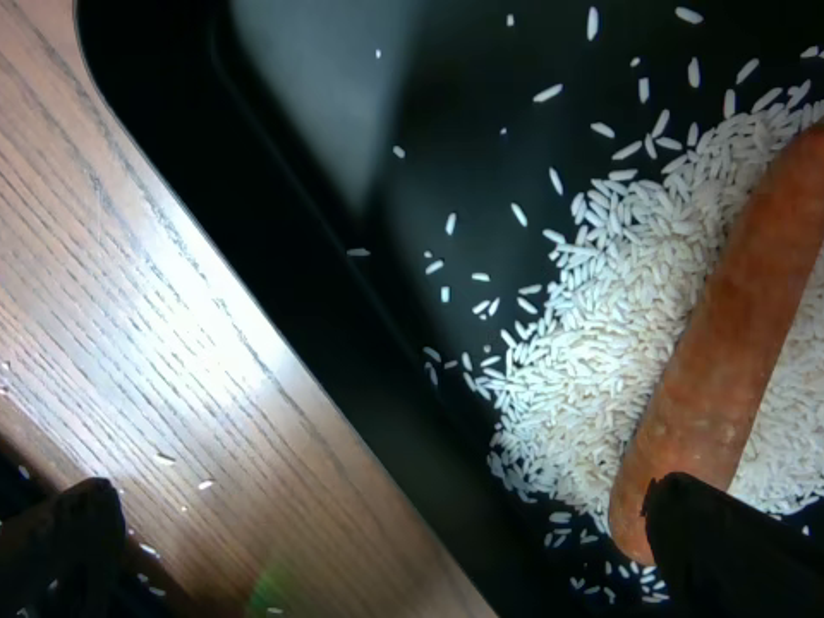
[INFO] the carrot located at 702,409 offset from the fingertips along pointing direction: 0.05 metres
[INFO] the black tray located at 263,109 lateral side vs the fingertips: left
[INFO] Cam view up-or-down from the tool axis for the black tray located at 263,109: up
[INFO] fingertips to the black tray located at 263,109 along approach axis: 0.08 metres
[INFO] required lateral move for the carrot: right
